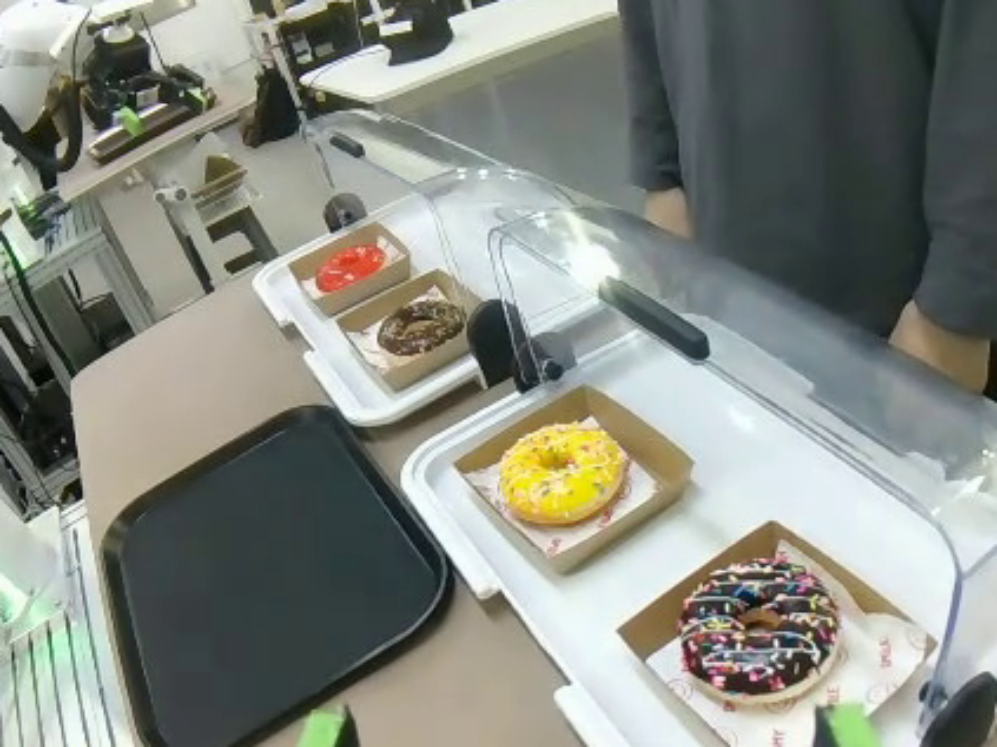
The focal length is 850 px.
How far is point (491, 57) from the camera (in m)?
1.71
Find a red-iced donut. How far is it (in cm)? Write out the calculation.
Location: (354, 262)
Opposite edges: (317, 282), (380, 250)
Apparent span = sqrt((380 - 317)^2 + (282 - 250)^2) = 71 px
Actual span ≈ 8.2 cm
Depth = focal length * actual span / apparent span = 850 * 8.2 / 71 = 98.2 cm
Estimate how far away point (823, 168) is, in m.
0.58
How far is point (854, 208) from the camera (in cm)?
59.7
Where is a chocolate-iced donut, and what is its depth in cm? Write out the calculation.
Location: (423, 326)
Opposite edges: (382, 345), (458, 307)
Apparent span = sqrt((458 - 382)^2 + (345 - 307)^2) = 85 px
Actual span ≈ 8.4 cm
Depth = focal length * actual span / apparent span = 850 * 8.4 / 85 = 84.0 cm
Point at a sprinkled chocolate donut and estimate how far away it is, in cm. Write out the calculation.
Location: (757, 627)
Opposite edges: (679, 630), (837, 630)
Apparent span = 837 - 679 = 158 px
Actual span ≈ 8.8 cm
Depth = focal length * actual span / apparent span = 850 * 8.8 / 158 = 47.3 cm
